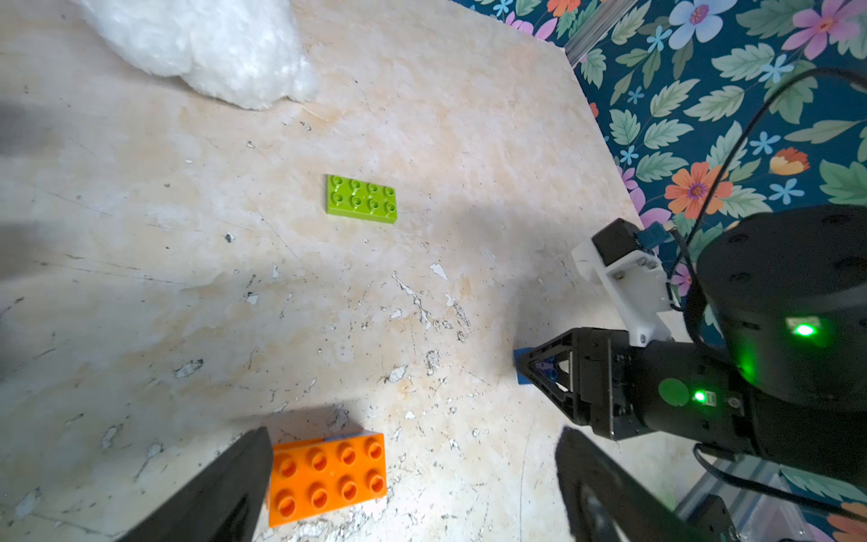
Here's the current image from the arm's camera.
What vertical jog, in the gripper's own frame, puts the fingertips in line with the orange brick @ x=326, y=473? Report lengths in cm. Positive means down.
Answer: 8.2
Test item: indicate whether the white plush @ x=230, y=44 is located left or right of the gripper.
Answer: left
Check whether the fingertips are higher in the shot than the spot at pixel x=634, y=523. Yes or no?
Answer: yes
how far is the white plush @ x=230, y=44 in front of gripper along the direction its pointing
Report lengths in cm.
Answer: 16.7
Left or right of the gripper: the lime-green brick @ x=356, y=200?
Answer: left
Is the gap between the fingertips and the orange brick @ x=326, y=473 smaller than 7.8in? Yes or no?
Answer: yes
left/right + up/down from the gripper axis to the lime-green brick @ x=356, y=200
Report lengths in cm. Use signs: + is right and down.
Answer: [-5.4, -2.1]
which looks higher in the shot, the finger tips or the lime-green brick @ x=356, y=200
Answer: the lime-green brick @ x=356, y=200
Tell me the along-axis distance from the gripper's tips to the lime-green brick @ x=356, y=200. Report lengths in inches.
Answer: 8.0
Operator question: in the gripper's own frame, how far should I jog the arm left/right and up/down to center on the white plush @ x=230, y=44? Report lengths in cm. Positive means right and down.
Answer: [-11.7, -12.3]
